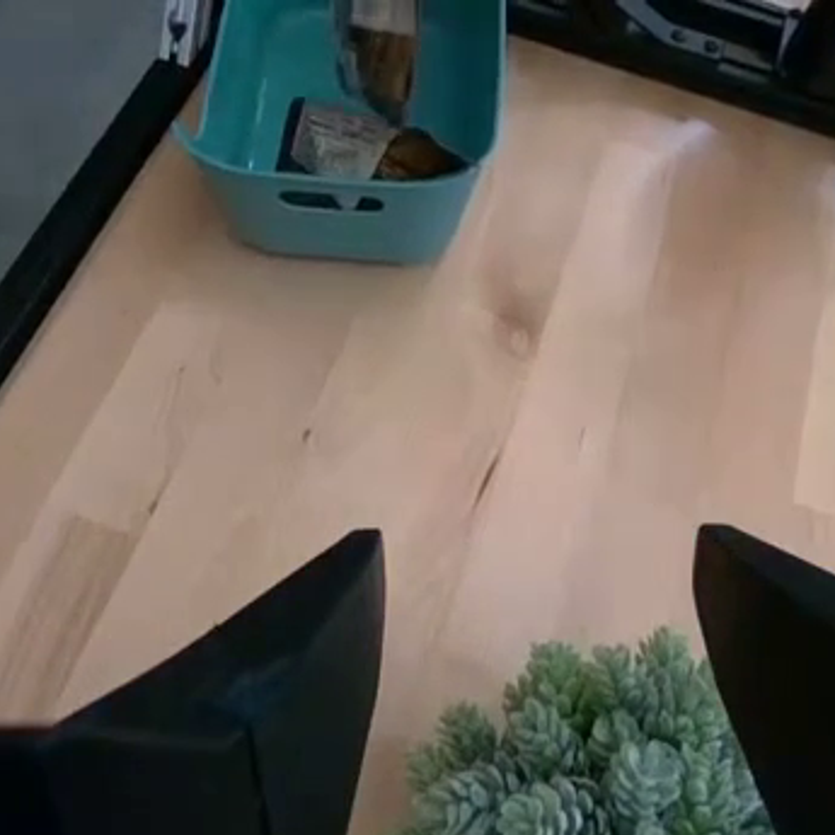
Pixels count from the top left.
the spiky plant located at (586, 773) lateral side vs the fingertips: right
wrist-cam vertical offset from the gripper axis to the spiky plant located at (586, 773) (m): 0.112 down
the spiky plant located at (586, 773) forward distance from tips along the gripper's pointing direction (m): 0.079
